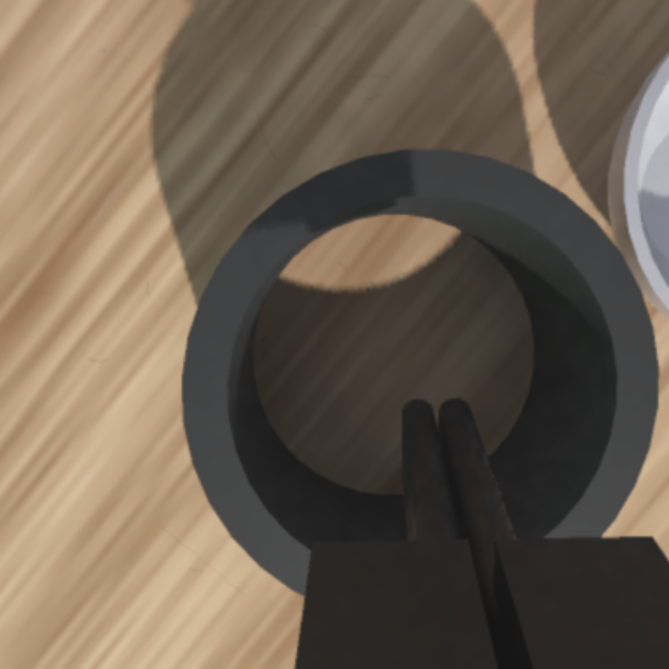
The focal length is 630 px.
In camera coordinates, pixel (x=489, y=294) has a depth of 0.17 metres.
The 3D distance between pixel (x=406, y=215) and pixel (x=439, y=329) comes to 0.03 metres.
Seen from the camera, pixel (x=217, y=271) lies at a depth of 0.12 metres.
